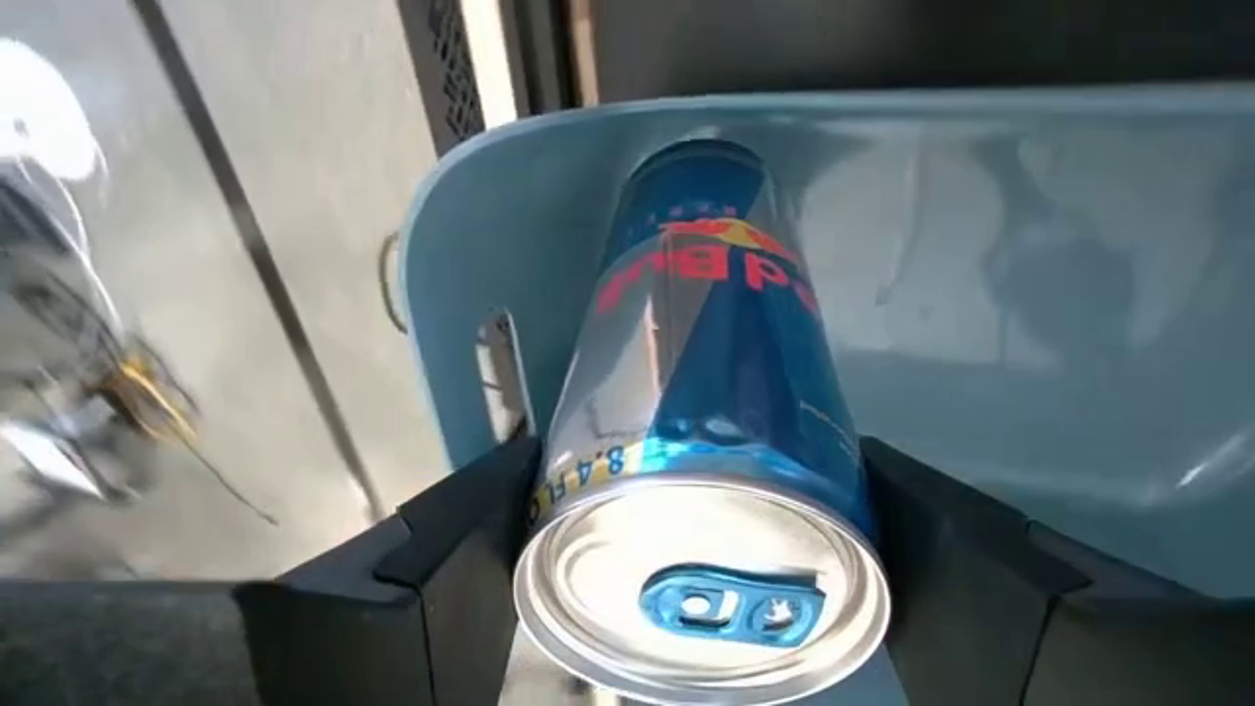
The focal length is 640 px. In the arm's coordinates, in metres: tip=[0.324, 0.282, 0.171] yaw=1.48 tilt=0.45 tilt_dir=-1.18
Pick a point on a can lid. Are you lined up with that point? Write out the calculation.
Can lid: at (702, 589)
Spot straight below the gripper: (692, 470)
Offset right in the picture ~ 0.010 m
Offset up in the picture ~ 0.005 m, after correcting for the viewing angle (in raw pixels, the point is below the landing spot)
Picture right, in the arm's axes = (cos(yaw), sin(yaw)) = (cos(1.48), sin(1.48)) = (0.091, 0.996)
Picture up, in the arm's axes = (-sin(yaw), cos(yaw)) = (-0.996, 0.091)
Move = offset right * picture right + offset up * picture up = 0.010 * (0.091, 0.996) + 0.005 * (-0.996, 0.091) = (-0.004, 0.010) m
Target = tip + move = (0.324, 0.282) + (-0.004, 0.010) = (0.320, 0.292) m
Distance to move = sqrt((-0.004)**2 + 0.010**2) = 0.011 m
Lined up (within 0.02 m)? 0.011 < 0.02, so yes
